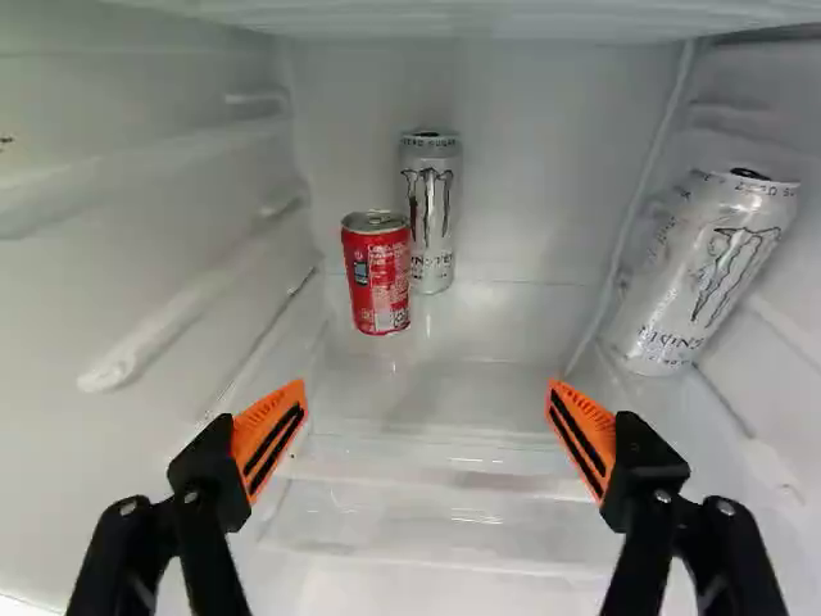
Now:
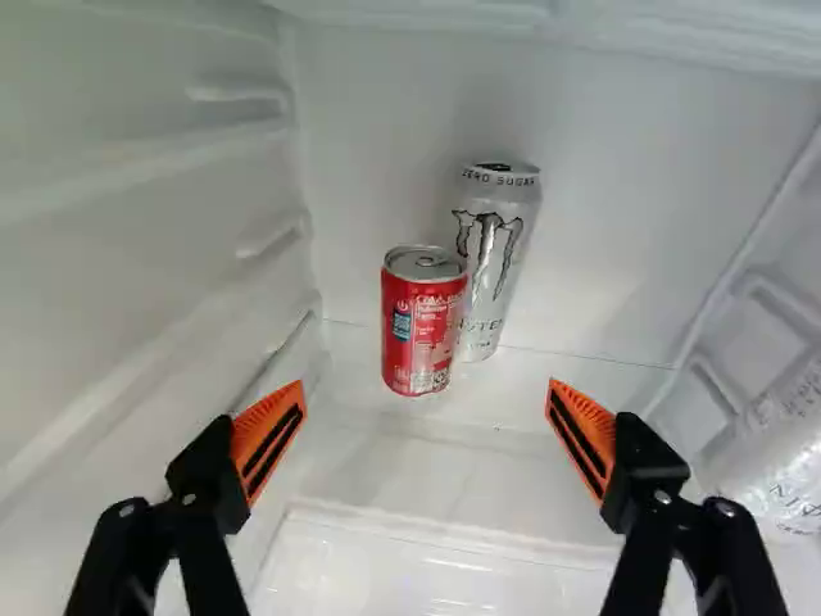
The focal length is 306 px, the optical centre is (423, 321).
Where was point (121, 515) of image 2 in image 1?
on the gripper
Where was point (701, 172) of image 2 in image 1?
[594, 123]
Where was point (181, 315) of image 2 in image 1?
[230, 249]
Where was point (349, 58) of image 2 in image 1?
[327, 64]
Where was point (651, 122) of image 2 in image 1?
[550, 89]
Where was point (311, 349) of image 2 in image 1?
[318, 296]
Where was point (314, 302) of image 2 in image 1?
[318, 258]
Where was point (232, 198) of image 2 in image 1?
[255, 171]
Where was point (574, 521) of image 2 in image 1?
[538, 418]
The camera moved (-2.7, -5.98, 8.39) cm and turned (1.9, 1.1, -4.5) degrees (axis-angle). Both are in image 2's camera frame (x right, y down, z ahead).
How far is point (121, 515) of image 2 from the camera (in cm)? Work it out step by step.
In image 1: it moves with the camera, so can't triangulate
Estimated depth ≈ 9.7 cm
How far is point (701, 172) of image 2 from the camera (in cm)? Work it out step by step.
In image 1: (594, 123)
Lens distortion: small
Without the rotation = (594, 123) rotated by (-1.9, -1.1, 4.5) degrees = (597, 152)
Disparity in x = 597 − 701 = -104 px
Pixels from centre = 597 − 423 = 174 px
Depth = (focal length × move right − pixels from centre × move ahead) ÷ disparity = (306 × (-2.7) − 174 × 8.39) ÷ (-104) = (-826.2 − 1459.86) ÷ (-104) = -2286.06 ÷ (-104) = 22.0 cm
